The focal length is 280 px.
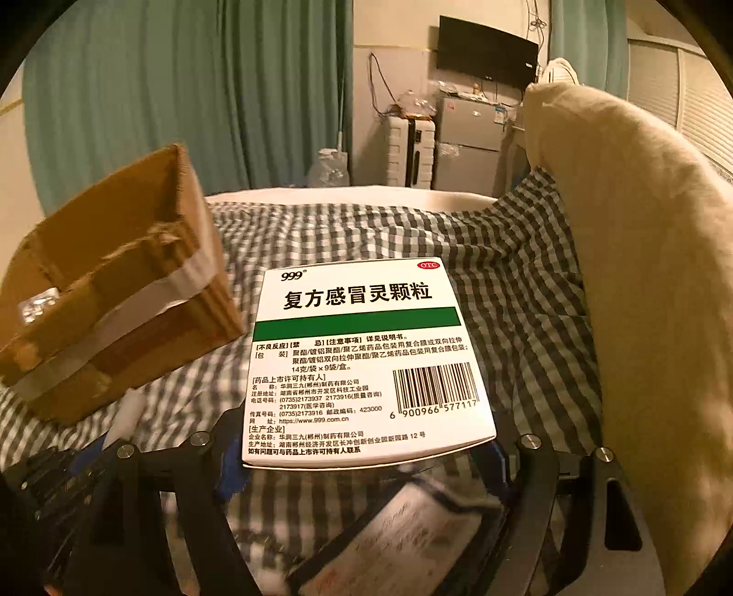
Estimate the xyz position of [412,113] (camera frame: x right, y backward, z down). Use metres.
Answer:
(0.261, -1.313, -1.097)

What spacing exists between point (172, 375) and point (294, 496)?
0.17m

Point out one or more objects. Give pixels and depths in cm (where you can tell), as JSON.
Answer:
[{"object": "medicine box", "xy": [367, 362], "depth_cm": 8.8}, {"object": "cream pillow", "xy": [642, 275]}]

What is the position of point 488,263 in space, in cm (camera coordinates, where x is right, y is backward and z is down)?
(15.0, -32.2, -5.4)

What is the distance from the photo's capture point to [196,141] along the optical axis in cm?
134.6

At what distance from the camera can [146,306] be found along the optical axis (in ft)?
0.54

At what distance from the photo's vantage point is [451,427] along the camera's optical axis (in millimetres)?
76

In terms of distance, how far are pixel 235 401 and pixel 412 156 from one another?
1613 mm

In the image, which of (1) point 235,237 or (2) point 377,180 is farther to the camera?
(2) point 377,180

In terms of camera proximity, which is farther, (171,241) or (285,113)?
(285,113)

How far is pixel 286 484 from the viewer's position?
0.17 m

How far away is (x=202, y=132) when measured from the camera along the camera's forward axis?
53.76 inches

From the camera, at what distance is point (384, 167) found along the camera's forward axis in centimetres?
158.6

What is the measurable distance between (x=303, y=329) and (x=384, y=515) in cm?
12.0

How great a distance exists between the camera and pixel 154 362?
20.5 cm

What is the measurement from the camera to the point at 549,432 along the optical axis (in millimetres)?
142

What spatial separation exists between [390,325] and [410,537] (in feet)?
0.42

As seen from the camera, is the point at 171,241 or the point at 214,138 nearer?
the point at 171,241
